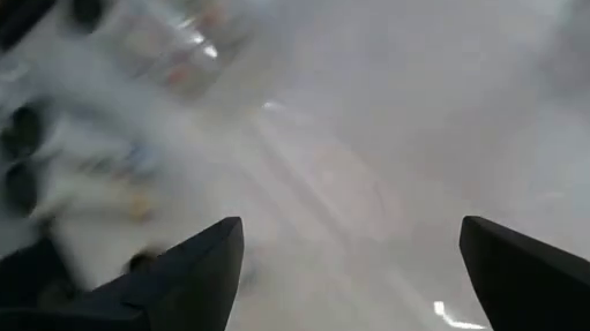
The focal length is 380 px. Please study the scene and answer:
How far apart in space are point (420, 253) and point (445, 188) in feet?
0.245

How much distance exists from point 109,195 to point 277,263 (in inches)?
7.94

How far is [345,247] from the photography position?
1.376 ft

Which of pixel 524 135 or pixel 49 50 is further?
pixel 49 50

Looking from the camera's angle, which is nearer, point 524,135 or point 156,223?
point 524,135

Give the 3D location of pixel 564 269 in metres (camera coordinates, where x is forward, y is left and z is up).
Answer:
(0.068, -0.052, -0.020)

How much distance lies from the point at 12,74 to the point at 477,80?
50.6cm

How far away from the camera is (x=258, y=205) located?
1.510ft

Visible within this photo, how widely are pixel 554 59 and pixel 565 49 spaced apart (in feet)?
0.051

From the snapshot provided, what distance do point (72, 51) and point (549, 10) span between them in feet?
2.153

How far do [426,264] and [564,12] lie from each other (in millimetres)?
314

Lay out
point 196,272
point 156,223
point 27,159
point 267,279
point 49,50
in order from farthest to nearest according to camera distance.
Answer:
point 49,50, point 156,223, point 267,279, point 27,159, point 196,272

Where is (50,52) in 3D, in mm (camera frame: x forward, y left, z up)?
(615, 384, 178)

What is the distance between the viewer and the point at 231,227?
99 mm

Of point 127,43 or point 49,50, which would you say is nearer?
point 127,43

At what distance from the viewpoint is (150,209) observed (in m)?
0.506

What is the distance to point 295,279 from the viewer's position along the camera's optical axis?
43.1 centimetres

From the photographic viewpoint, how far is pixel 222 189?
479 mm

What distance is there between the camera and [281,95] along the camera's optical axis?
0.477m

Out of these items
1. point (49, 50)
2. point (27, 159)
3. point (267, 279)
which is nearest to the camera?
point (27, 159)

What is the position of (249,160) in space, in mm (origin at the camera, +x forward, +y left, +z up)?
(474, 55, 5)

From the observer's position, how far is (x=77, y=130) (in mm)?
398

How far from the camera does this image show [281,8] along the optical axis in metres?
0.499
